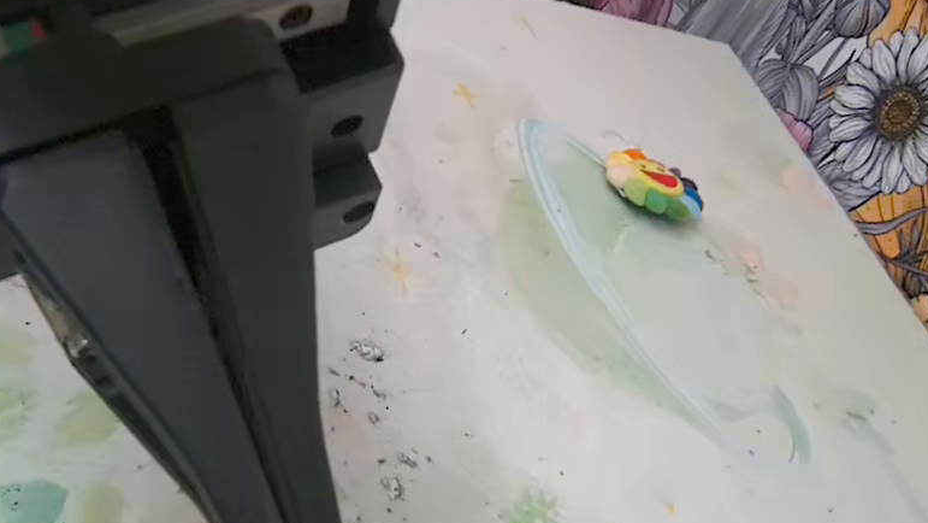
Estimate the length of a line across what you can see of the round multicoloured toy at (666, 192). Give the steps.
Real size ≈ 6.9 cm
Opposite edges: (607, 161), (699, 210)
Size in the image = sqrt((699 - 607)^2 + (210 - 161)^2) = 104 px
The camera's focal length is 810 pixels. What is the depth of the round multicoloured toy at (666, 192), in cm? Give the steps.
Depth = focal length * real size / size in the image = 810 * 6.9 / 104 = 53.7 cm
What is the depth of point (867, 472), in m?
0.479
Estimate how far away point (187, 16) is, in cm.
12.5
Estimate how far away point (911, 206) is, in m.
0.656
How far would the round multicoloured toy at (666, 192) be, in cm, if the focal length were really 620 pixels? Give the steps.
Depth = focal length * real size / size in the image = 620 * 6.9 / 104 = 41.1 cm
